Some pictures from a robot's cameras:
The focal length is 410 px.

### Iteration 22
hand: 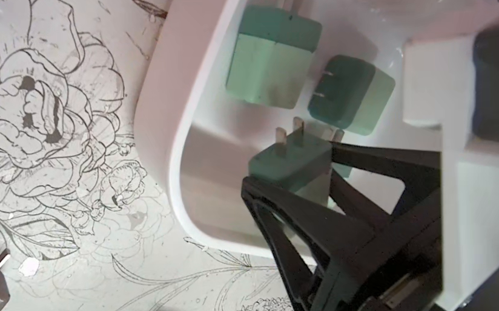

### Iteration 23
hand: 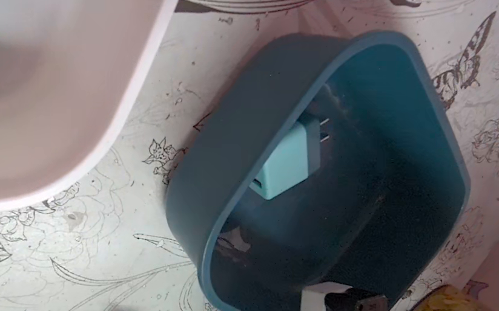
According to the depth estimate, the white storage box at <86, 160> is fourteen centimetres from the camera.
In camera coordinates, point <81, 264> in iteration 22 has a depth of twenty-three centimetres.
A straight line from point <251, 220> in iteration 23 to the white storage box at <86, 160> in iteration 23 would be nineteen centimetres long.
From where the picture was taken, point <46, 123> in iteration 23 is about sixteen centimetres away.
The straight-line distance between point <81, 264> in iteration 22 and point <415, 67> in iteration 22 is twenty centimetres.
